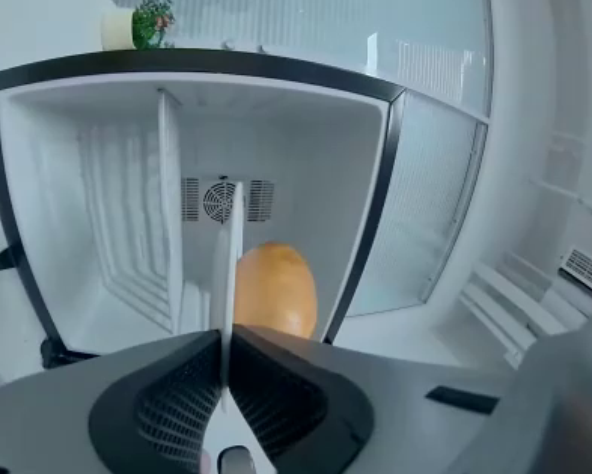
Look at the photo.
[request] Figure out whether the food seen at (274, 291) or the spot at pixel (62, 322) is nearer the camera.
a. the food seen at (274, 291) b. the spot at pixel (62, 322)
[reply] a
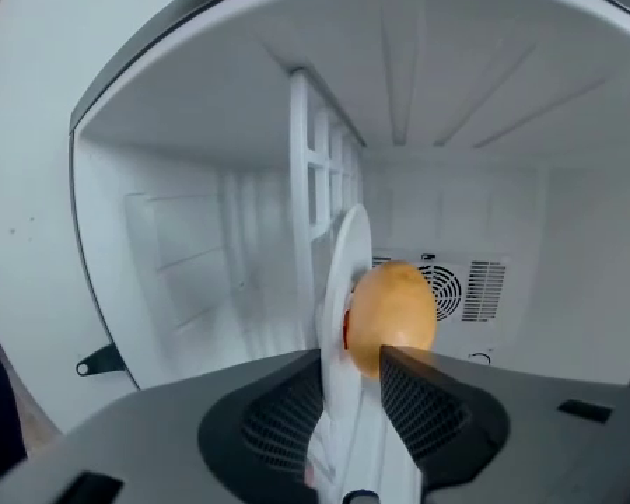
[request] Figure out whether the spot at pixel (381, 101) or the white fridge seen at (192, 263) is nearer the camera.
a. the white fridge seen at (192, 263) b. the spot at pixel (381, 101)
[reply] b
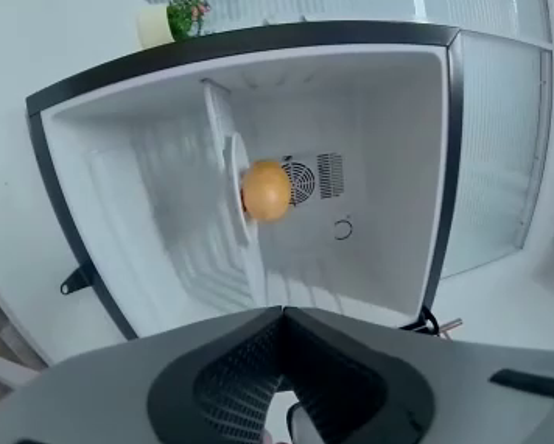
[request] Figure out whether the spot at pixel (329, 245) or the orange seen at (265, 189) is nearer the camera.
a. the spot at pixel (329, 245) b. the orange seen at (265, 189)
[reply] b
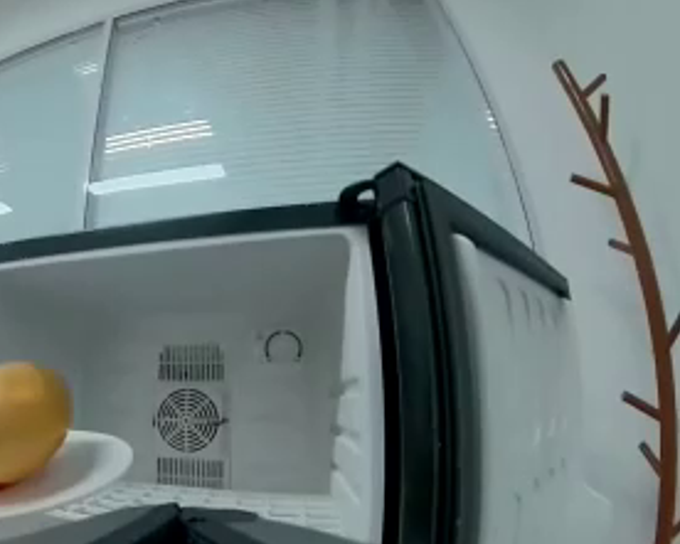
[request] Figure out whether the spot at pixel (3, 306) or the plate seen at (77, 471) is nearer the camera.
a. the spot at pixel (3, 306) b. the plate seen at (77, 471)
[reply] b
